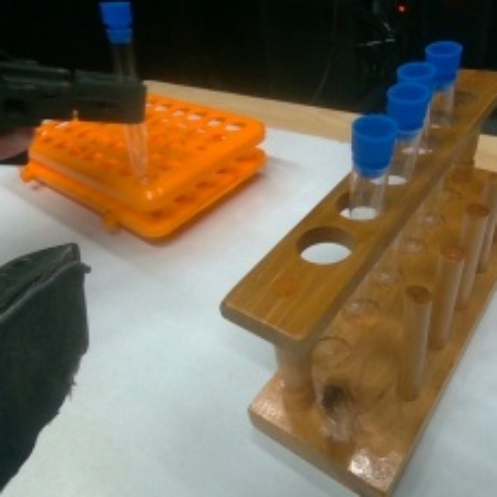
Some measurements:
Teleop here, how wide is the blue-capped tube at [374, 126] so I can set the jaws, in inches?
0.5 in

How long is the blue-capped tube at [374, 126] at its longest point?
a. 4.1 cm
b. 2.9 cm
a

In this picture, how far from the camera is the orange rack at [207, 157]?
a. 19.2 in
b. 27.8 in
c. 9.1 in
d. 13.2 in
d

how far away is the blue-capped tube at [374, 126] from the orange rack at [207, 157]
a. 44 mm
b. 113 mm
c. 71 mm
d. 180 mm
d

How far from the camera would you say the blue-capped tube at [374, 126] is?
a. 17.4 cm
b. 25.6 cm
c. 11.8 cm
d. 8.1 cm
a

